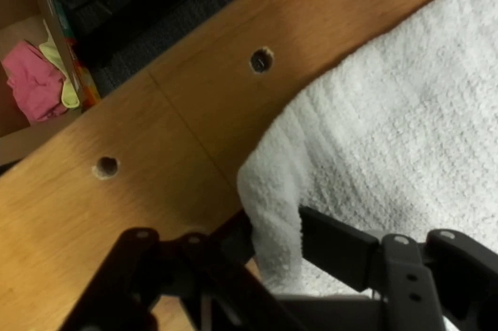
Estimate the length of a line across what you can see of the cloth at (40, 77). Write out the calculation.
True span ≈ 14.7 cm
Edge pixels: (13, 90), (58, 70)
Span in the image = √((58 - 13)² + (90 - 70)²) = 49 px
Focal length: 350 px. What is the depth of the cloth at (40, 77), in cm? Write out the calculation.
Distance from the camera = focal length · true span / span in the image = 350 · 14.7 / 49 = 105.0 cm
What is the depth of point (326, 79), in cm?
14.0
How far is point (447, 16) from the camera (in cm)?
13.4
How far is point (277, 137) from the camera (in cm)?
14.1
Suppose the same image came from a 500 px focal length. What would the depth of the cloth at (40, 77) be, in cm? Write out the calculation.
Distance from the camera = focal length · true span / span in the image = 500 · 14.7 / 49 = 150.0 cm
